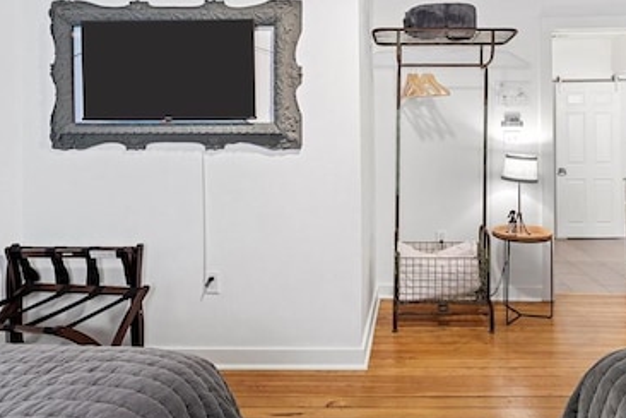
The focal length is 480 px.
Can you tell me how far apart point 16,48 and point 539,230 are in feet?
10.6

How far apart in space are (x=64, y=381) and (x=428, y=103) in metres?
2.85

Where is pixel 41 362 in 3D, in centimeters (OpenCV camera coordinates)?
(-61, 34, 133)

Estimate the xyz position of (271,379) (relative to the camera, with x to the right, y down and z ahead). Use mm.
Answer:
(-178, 834, 2629)

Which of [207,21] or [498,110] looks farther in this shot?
[498,110]

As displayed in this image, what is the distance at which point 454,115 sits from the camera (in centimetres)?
340

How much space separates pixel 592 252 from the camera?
15.6ft

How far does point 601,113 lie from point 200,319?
5.03m

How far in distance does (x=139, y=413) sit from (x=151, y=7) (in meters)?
2.14

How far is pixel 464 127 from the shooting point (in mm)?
3402

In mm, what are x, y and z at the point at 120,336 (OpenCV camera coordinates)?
(-805, 535, 2401)

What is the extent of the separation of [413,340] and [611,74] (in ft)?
14.8

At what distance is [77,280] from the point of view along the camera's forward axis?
291 centimetres

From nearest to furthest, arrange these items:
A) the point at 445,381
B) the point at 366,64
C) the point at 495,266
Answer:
the point at 445,381, the point at 366,64, the point at 495,266

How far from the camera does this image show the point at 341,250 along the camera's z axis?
2596mm

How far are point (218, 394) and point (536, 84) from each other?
297 centimetres

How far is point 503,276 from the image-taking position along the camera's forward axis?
3440 millimetres

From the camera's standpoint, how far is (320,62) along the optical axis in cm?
246

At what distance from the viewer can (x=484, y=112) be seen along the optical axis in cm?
309

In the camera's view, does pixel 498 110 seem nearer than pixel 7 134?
No

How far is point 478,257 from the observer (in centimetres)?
310

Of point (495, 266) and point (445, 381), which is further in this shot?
point (495, 266)

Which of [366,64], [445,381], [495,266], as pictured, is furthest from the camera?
[495,266]
